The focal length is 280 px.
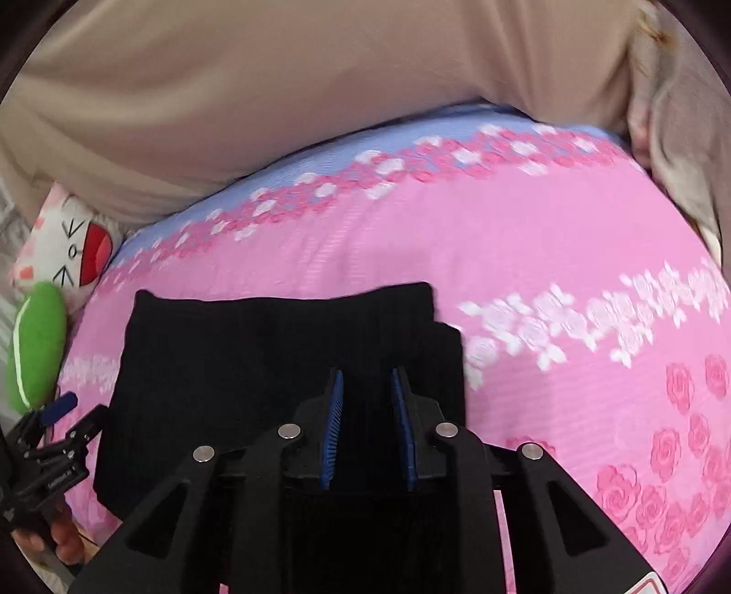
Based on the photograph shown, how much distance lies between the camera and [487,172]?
287 millimetres

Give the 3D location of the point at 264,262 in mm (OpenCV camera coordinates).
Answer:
(-118, -51, 303)

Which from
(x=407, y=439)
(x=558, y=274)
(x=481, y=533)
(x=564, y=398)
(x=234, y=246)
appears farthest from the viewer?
(x=234, y=246)

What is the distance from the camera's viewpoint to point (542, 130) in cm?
31.2

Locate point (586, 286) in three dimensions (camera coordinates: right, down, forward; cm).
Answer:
(16.9, -1.6, 17.1)

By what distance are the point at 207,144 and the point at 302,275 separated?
382 millimetres

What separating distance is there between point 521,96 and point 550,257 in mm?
317

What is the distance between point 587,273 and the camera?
17.7 cm

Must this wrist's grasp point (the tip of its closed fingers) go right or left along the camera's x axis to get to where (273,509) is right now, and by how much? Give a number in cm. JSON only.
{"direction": "left", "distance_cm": 2.2}

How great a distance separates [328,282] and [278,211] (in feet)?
0.618

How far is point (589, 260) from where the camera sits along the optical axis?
0.182 meters

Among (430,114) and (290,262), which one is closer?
(290,262)

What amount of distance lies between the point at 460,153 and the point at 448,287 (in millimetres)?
229

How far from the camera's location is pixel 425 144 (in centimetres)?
35.5

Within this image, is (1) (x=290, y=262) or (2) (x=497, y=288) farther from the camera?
(1) (x=290, y=262)

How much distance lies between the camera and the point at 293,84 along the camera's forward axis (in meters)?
0.324

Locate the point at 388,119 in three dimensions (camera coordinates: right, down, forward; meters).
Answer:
(0.034, -0.319, 0.403)

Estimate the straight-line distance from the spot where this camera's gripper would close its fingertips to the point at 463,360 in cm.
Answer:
6.9

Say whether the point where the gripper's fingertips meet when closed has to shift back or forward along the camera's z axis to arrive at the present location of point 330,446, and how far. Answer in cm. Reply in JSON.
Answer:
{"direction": "back", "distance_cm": 5.2}

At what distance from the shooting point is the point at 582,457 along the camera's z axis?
11.0 centimetres

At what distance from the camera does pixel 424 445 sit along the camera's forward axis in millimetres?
74

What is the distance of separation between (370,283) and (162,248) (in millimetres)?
497

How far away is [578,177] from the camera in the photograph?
0.242 metres

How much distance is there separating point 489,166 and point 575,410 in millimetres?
287

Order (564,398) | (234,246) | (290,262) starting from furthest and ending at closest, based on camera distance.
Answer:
1. (234,246)
2. (290,262)
3. (564,398)

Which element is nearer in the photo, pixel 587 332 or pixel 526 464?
pixel 526 464

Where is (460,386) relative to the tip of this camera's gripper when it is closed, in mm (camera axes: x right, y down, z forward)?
(53, 11, 28)
